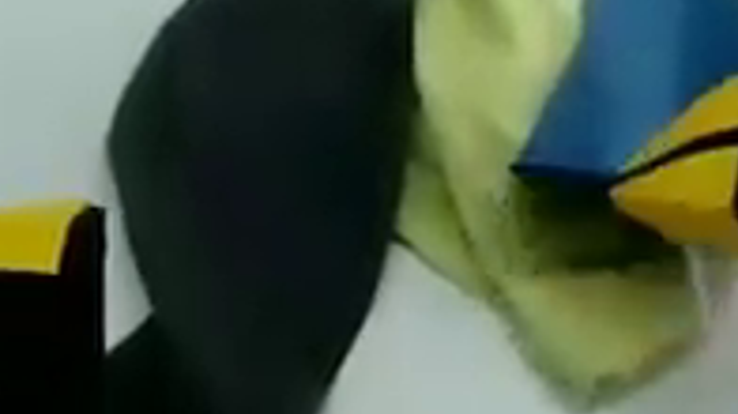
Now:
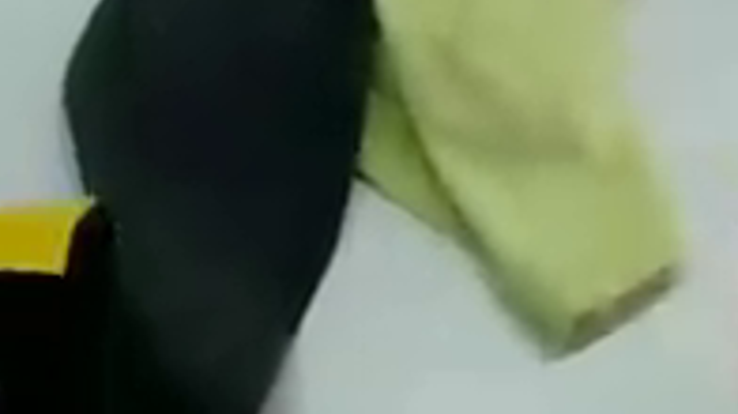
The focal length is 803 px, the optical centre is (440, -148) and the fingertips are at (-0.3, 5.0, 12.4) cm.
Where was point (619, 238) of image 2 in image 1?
[642, 303]
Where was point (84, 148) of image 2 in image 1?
[129, 203]
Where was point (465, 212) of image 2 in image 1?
[497, 278]
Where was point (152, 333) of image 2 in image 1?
[191, 379]
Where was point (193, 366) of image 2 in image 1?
[227, 405]
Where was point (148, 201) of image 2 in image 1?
[189, 255]
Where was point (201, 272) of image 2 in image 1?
[237, 326]
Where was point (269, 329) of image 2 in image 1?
[302, 380]
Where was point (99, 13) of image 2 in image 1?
[141, 72]
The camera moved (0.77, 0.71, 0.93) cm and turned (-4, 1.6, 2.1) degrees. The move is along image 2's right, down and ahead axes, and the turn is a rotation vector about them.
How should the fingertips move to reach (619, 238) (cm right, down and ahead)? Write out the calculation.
Match in image 1: (642, 303)
Lens distortion: too large to triangulate
Depth by eye ≈ 21.0 cm
Right of the camera ≈ 5.2 cm
Down from the camera ≈ 11.2 cm
From the fingertips = (right, down, depth) - fingertips = (5.2, 11.2, 21.0) - (-0.3, 5.0, 12.4) = (5.5, 6.2, 8.6) cm
Would closing now pinch that exact spot? no
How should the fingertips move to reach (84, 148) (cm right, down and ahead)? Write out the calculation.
Match in image 1: (129, 203)
Lens distortion: too large to triangulate
Depth by eye ≈ 21.0 cm
Right of the camera ≈ -10.6 cm
Down from the camera ≈ 8.8 cm
From the fingertips = (right, down, depth) - fingertips = (-10.6, 8.8, 21.0) - (-0.3, 5.0, 12.4) = (-10.3, 3.8, 8.6) cm
Would closing now pinch that exact spot? no
